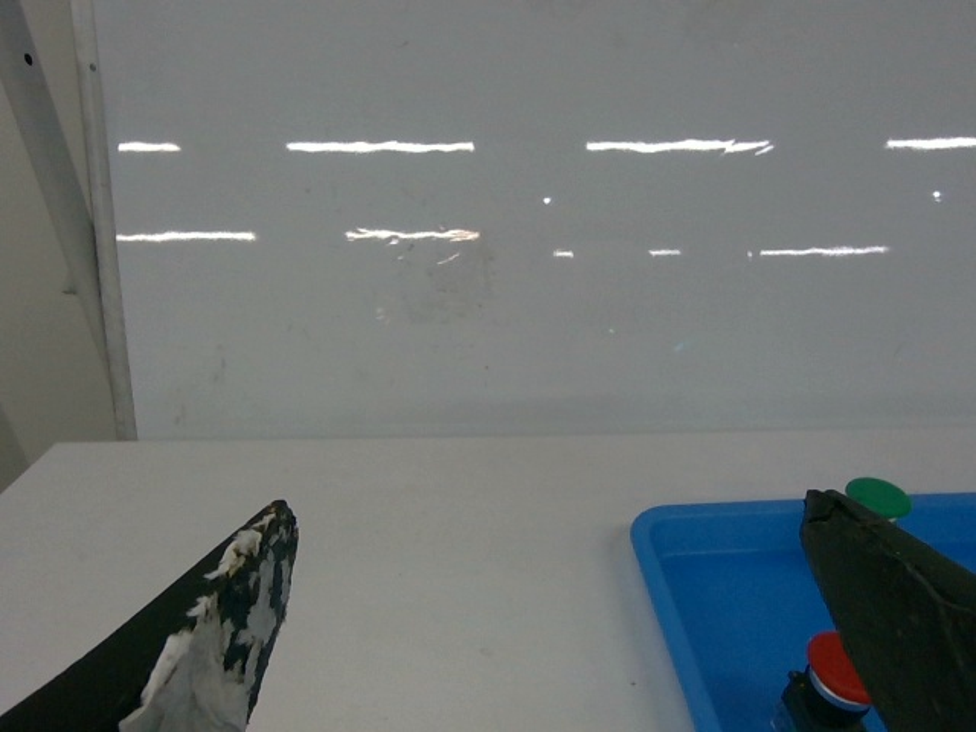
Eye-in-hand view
Question: If the hand keeps moving straight where it points, how far until the fingertips are level with the shallow blue tray?
1. 0.564 meters
2. 0.103 meters
3. 0.320 meters
4. 0.182 meters
Answer: 4

Question: alignment move for the shallow blue tray?
1. left 0.135 meters, up 0.275 meters
2. right 0.135 meters, down 0.275 meters
3. left 0.135 meters, down 0.275 meters
4. right 0.135 meters, up 0.275 meters
Answer: 2

Question: what's the forward distance to the green-capped button from the fingertips along the tool axis
1. 0.136 meters
2. 0.234 meters
Answer: 2

Question: Which way is the green-capped button from the gripper, left or right?
1. right
2. left
Answer: 1

